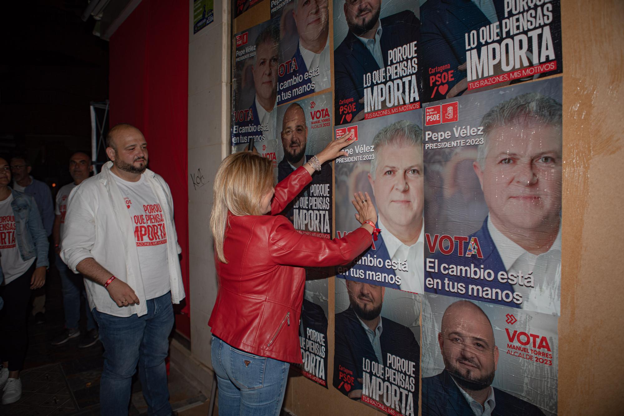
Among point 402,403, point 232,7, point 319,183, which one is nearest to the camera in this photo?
point 402,403

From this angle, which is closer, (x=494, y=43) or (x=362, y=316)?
(x=494, y=43)

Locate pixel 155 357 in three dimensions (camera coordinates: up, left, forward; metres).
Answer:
(-1.13, 1.18, 2.56)

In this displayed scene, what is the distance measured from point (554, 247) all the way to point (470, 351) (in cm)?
59

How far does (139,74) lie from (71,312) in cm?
324

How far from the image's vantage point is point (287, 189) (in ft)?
6.74

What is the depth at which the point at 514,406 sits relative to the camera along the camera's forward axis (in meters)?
1.41

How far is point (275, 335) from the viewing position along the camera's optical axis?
62.2 inches

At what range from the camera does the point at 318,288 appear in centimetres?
233

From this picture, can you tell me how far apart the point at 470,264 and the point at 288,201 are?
106 cm

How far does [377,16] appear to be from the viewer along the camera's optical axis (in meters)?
1.89

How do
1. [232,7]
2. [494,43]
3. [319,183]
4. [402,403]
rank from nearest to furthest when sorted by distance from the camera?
[494,43]
[402,403]
[319,183]
[232,7]

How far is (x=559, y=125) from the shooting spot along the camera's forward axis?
1295mm

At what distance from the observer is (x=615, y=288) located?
1234mm

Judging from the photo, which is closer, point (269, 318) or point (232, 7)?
point (269, 318)

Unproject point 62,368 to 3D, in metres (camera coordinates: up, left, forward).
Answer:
(-1.74, 2.70, 3.68)

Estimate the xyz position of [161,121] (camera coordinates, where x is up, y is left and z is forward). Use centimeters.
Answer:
(103, 181, 407)

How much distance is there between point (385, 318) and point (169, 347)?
2.98 metres

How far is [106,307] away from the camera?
7.38 feet

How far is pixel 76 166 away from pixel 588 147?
196 inches

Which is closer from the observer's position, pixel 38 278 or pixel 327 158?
pixel 327 158

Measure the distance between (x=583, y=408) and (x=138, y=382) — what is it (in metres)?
3.73

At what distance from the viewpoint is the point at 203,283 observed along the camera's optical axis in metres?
3.29
